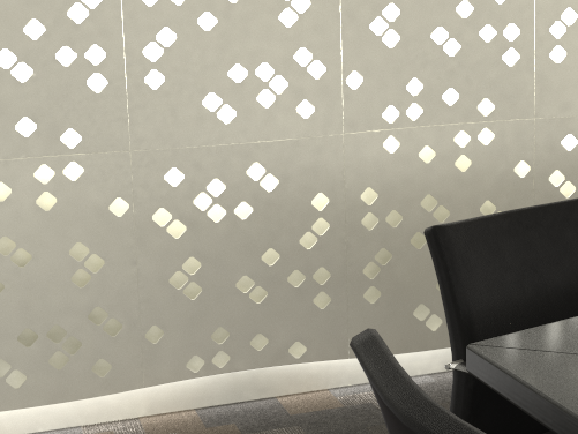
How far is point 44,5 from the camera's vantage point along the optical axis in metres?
2.51

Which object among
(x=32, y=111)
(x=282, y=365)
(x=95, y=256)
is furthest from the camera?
(x=282, y=365)

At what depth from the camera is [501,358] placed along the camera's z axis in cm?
139

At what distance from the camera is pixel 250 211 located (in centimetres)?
285

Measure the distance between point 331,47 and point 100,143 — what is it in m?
0.68

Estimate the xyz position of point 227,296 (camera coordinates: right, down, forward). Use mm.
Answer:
(-169, 216, 2823)

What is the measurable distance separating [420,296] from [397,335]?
0.13 meters

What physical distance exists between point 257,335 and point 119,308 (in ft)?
1.41

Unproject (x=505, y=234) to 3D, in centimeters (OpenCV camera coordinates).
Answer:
(38, 3, 181)

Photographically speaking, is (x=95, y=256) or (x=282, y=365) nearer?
(x=95, y=256)

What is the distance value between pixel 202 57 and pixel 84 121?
1.15 feet

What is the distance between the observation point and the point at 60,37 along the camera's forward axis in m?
2.54

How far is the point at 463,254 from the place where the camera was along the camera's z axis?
1729 millimetres

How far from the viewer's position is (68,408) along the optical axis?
280 cm

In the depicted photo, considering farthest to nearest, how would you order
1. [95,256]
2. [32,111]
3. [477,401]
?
[95,256] → [32,111] → [477,401]

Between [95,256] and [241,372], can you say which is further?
[241,372]

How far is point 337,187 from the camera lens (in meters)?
2.85

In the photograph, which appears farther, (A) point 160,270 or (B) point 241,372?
(B) point 241,372

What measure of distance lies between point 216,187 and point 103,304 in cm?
44

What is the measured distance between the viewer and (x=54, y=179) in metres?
2.62

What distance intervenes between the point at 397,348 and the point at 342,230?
15.5 inches

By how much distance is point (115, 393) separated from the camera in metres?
2.76

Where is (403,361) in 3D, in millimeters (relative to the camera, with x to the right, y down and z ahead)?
(339, 430, 3098)
